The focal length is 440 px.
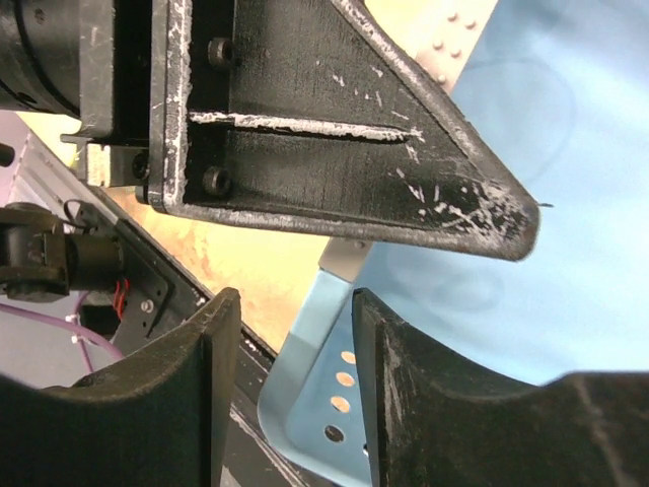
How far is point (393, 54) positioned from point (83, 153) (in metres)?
0.073

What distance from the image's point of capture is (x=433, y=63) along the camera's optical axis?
112 millimetres

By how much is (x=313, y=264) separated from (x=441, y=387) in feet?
1.018

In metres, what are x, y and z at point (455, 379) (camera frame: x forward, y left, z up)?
(0.075, -0.022, -0.023)

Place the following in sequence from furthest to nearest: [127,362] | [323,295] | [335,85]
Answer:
[323,295]
[335,85]
[127,362]

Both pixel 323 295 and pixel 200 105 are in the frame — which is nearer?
pixel 200 105

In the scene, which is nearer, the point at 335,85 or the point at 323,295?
the point at 335,85

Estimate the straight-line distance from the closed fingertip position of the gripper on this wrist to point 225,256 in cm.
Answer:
29.2

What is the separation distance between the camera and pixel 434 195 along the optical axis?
0.335ft

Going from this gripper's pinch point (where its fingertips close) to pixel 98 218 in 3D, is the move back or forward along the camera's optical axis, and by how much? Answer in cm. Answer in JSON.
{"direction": "forward", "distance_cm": 36.8}

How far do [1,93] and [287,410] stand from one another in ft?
0.468

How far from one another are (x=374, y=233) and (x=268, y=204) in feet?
0.096

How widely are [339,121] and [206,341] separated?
6.0cm

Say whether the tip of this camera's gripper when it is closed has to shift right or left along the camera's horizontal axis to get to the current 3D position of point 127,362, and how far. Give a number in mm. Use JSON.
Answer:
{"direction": "left", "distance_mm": 29}

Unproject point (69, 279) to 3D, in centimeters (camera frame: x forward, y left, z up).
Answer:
(43.0, 25.9, -3.6)

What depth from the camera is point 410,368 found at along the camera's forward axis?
8.1 cm

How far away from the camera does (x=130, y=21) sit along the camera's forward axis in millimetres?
100

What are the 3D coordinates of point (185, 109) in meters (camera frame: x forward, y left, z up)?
(0.100, 0.032, 0.031)

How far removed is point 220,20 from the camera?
105 millimetres

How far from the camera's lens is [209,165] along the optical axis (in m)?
0.111

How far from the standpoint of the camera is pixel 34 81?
0.128m

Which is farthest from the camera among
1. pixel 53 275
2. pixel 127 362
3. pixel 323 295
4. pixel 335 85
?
pixel 53 275

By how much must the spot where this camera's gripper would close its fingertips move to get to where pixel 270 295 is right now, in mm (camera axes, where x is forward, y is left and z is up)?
(248, 40, -30)

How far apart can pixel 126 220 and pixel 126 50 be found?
447 millimetres

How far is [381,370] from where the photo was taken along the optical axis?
100 millimetres

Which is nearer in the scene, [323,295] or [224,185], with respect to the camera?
[224,185]

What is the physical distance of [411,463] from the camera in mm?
75
